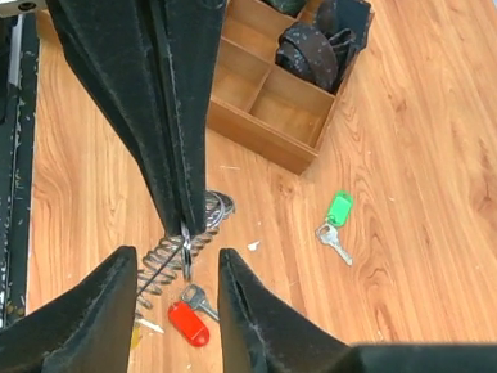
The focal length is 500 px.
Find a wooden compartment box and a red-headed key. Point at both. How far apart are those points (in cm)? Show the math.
Wooden compartment box: pixel (260, 100), depth ~ 60.7 cm
Red-headed key: pixel (183, 317), depth ~ 47.4 cm
Offset in the image plane ~ 24.6 cm
Depth offset = 60.7 - 47.4 = 13.3 cm
Distance = sqrt(offset in the image plane**2 + depth offset**2) = sqrt(24.6**2 + 13.3**2) = 28.0 cm
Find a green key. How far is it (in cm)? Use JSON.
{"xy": [343, 201], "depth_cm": 57.2}
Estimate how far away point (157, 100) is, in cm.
13.4
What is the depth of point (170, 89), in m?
0.132
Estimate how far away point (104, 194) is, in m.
0.514
